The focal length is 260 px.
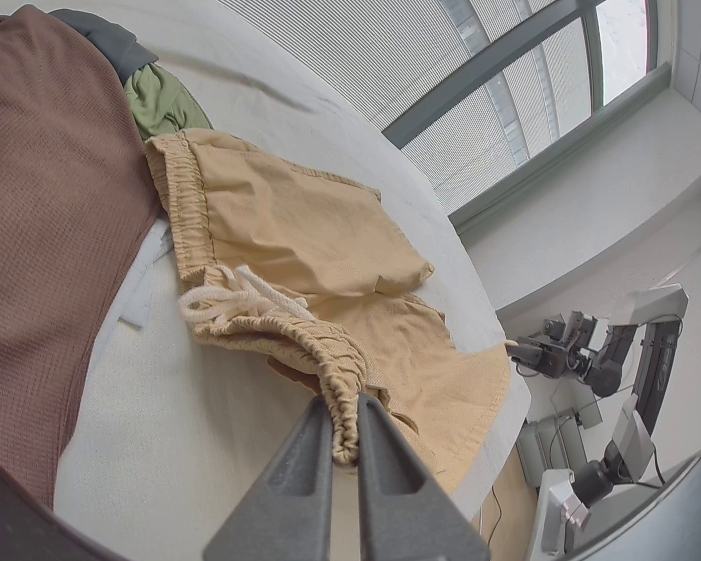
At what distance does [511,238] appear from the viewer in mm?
1817

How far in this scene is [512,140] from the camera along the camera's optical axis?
1.516 m

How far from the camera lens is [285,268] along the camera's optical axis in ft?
0.685

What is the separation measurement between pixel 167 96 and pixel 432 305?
1.745 ft

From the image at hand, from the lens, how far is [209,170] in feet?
0.575

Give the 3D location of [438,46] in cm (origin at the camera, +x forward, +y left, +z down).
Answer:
(94.6, -45.6, -115.9)

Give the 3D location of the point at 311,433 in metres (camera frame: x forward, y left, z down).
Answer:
(0.067, 0.011, 0.044)

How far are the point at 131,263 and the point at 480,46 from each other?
1.708 m

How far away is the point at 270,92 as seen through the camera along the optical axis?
416 millimetres

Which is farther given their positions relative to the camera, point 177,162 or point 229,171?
point 229,171

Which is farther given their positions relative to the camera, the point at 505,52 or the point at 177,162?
the point at 505,52

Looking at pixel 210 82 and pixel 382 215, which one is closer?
pixel 210 82

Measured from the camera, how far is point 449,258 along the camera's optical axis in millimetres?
863

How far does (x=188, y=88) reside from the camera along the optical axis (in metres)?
0.247

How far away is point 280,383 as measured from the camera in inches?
7.59

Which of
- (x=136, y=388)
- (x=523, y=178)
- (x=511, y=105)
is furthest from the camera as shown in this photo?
(x=523, y=178)

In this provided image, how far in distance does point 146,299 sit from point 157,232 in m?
0.050

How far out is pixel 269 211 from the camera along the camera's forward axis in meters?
0.234

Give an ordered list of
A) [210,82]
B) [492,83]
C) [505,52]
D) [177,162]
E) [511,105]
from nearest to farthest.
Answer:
[177,162], [210,82], [505,52], [492,83], [511,105]

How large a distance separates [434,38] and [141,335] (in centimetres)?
153.9

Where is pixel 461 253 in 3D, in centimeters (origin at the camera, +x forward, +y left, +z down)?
(111.8, -50.9, -12.1)

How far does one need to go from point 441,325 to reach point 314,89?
77.8 centimetres

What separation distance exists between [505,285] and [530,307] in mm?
512
